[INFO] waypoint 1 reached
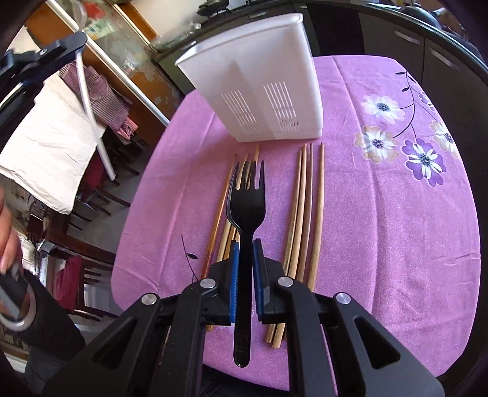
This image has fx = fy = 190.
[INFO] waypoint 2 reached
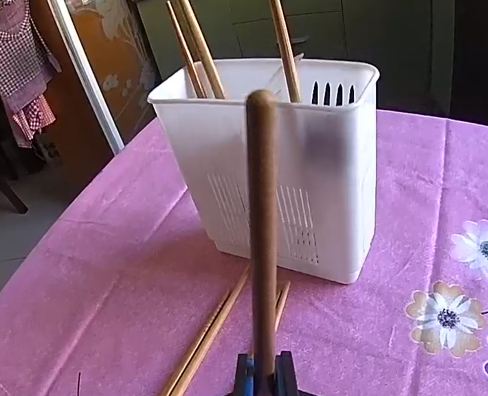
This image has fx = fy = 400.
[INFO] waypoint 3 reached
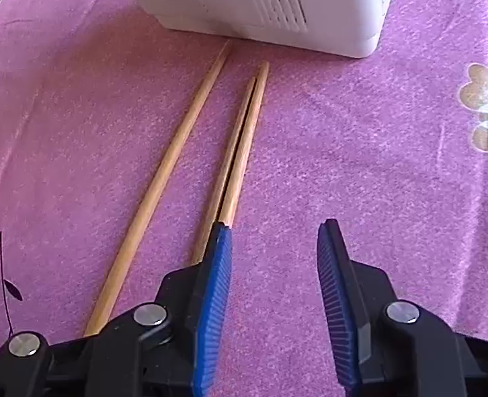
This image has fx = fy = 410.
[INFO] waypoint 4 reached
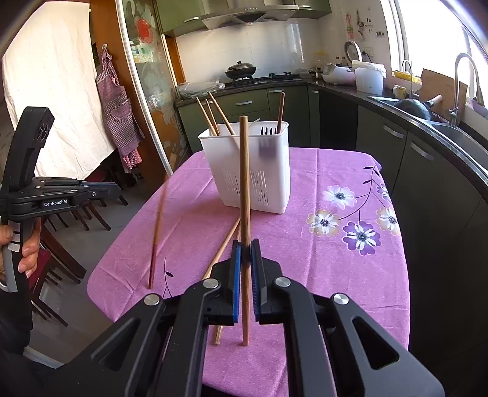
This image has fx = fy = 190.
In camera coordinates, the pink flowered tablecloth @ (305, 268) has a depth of 25.3 centimetres.
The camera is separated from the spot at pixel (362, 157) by 44.4 centimetres.
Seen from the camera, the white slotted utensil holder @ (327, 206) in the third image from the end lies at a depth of 25.0 centimetres.
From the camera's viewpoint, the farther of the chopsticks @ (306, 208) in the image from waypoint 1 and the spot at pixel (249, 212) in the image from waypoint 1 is the chopsticks @ (306, 208) in the image from waypoint 1.
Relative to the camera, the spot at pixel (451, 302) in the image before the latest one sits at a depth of 14.3 centimetres.
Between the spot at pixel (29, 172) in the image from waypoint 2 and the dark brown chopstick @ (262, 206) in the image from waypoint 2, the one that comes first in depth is the dark brown chopstick @ (262, 206) in the image from waypoint 2.
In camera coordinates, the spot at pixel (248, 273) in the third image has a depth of 17.3 centimetres.
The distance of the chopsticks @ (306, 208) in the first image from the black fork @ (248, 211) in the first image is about 9.3 centimetres.
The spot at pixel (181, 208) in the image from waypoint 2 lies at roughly 42.0 centimetres from the camera.
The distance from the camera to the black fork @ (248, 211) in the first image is 13.0 centimetres.
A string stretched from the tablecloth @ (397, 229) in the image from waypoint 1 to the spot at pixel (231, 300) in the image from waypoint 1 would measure 18.0 centimetres.
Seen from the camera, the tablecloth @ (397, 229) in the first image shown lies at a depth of 14.3 centimetres.
